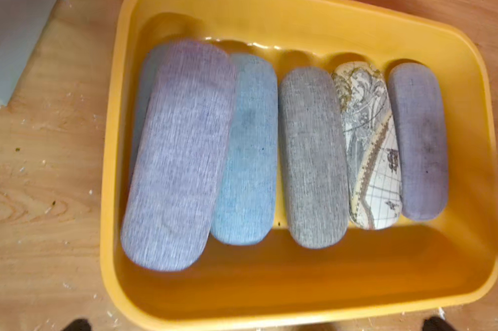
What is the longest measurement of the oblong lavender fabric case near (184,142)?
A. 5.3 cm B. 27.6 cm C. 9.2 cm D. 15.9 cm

D. 15.9 cm

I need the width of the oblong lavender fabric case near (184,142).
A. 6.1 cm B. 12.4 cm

A. 6.1 cm

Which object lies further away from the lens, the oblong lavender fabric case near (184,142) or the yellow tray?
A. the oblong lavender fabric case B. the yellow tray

B. the yellow tray

